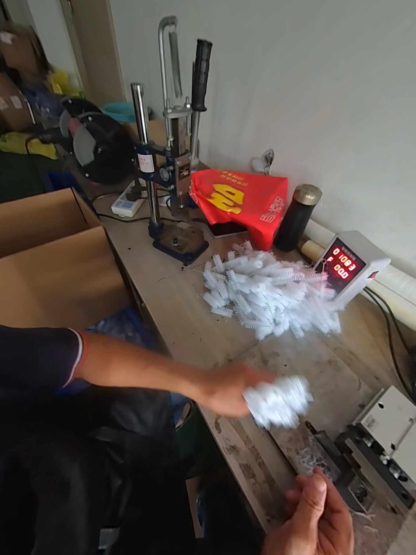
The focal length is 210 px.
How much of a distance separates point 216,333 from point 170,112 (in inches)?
18.11

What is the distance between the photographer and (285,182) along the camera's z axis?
70.2cm

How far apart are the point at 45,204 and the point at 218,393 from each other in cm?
92.4

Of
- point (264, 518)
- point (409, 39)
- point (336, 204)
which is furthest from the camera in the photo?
point (336, 204)

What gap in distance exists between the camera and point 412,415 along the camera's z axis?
0.363 meters

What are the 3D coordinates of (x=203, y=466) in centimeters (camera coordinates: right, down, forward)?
(-1.9, 73.1, 81.0)

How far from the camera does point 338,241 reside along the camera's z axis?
1.591ft

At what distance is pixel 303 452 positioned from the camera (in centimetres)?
34.8

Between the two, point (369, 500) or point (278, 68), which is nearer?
point (369, 500)

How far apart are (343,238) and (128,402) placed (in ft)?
2.074

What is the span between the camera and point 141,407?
51.4cm

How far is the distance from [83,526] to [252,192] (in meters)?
0.831

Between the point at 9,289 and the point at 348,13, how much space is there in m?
1.208

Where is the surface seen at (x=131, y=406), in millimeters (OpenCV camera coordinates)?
(-184, 310, 504)

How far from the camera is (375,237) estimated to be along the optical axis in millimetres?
589

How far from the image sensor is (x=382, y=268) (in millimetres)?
449

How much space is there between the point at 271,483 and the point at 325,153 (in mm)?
828

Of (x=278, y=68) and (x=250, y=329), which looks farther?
(x=278, y=68)

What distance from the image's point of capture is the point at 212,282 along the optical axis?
550mm

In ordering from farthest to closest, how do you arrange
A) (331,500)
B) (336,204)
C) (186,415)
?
(186,415) → (336,204) → (331,500)

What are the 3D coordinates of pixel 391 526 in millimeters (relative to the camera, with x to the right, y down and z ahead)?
(263, 358, 301)

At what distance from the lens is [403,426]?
350mm
